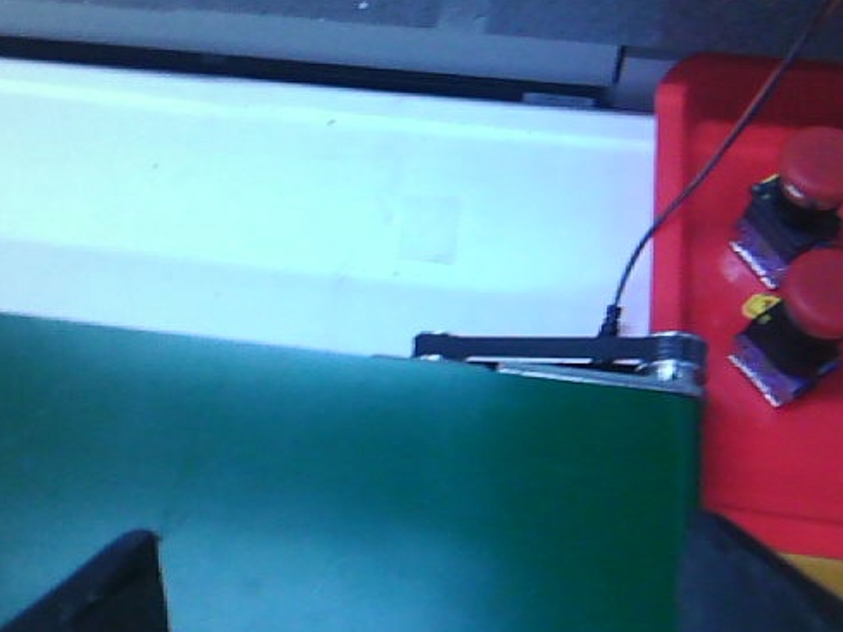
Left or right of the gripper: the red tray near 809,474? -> right
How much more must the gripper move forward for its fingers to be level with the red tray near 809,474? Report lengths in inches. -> 9.2in.
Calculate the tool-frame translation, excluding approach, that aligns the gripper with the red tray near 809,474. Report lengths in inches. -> Right by 6.6in / down by 4.2in.
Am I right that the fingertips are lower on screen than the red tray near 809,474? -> Yes.
